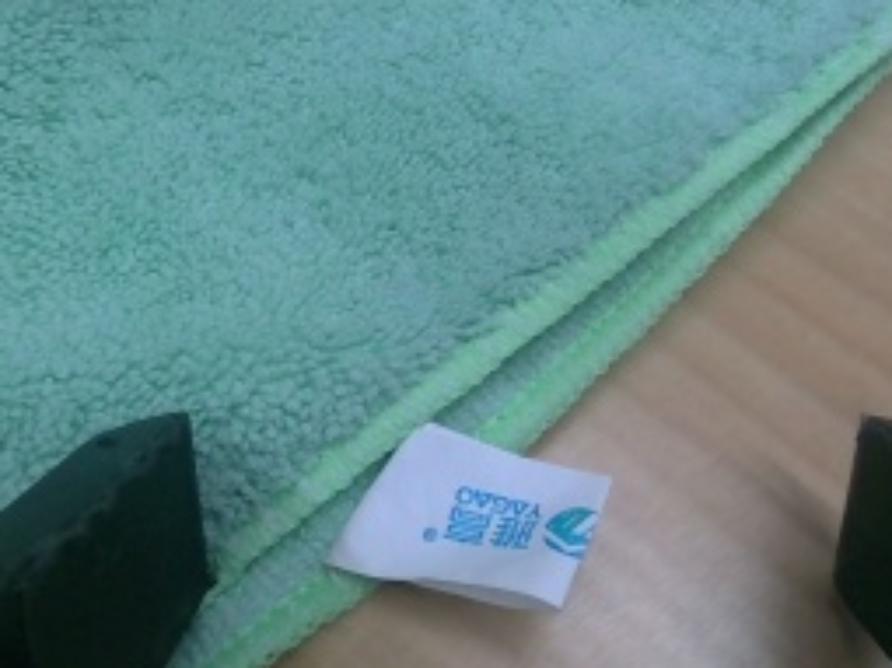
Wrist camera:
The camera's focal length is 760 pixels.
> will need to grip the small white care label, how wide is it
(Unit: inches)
0.7 in.
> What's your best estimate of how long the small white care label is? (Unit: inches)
1.1 in.
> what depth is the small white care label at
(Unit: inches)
3.9 in.
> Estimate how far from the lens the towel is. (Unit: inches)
4.4 in.
